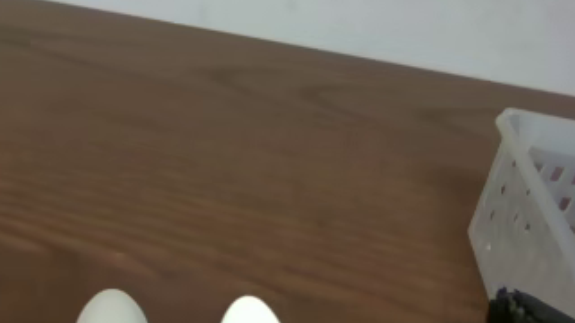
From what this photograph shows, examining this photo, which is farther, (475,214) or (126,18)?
(126,18)

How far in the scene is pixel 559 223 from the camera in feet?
1.003

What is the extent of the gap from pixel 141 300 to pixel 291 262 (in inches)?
3.74

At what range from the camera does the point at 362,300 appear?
0.348m

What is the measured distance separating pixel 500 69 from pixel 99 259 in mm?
476

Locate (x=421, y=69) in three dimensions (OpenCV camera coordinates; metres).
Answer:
(0.139, -0.099, 0.637)

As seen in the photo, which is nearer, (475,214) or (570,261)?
(570,261)

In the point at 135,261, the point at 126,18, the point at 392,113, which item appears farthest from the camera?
the point at 126,18

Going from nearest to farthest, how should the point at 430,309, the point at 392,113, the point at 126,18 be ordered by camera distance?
the point at 430,309, the point at 392,113, the point at 126,18

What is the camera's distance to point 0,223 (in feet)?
1.069

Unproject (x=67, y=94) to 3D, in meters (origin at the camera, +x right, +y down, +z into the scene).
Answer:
(-0.179, -0.054, 0.452)

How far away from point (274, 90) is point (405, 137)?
0.121m

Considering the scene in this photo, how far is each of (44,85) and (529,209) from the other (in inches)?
14.13

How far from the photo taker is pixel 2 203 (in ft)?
1.109

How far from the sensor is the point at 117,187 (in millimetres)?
375

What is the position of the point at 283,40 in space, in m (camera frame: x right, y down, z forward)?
(-0.006, -0.128, 0.613)

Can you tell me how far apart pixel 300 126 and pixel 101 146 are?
166mm

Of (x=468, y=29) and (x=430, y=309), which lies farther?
(x=468, y=29)

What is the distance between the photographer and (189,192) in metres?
0.389

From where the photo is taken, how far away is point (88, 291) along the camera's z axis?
30.4 centimetres

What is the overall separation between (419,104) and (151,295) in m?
0.346

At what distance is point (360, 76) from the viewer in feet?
1.952

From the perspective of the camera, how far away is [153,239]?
34.5cm
